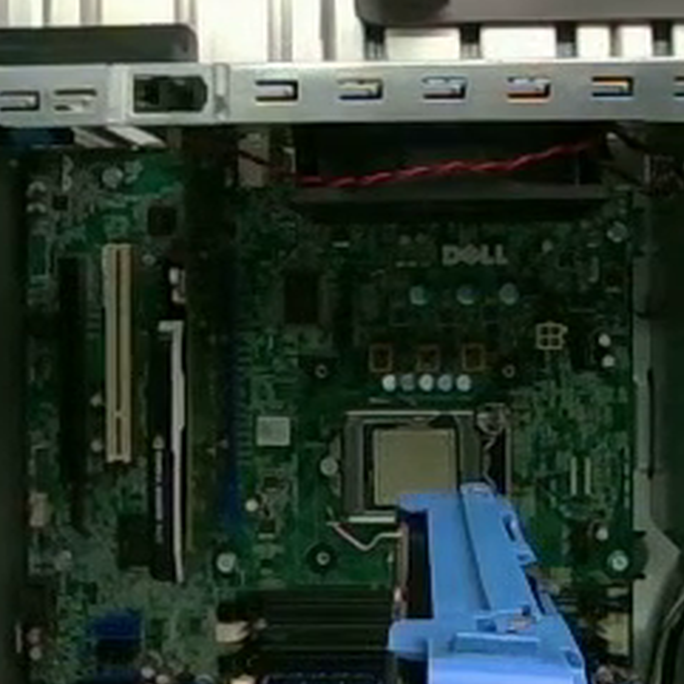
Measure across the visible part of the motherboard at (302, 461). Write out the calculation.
Real size ~ 24.2 cm
Edge pixels: (30, 460), (635, 463)
Apparent size = sqrt((635 - 30)**2 + (463 - 460)**2) = 605 px
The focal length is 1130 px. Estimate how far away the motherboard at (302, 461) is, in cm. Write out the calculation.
Depth = focal length * real size / apparent size = 1130 * 24.2 / 605 = 45.2 cm
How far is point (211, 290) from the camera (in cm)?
41.4
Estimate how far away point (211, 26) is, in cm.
46.5
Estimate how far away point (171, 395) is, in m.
0.380
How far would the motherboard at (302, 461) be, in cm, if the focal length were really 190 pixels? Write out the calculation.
Depth = focal length * real size / apparent size = 190 * 24.2 / 605 = 7.6 cm
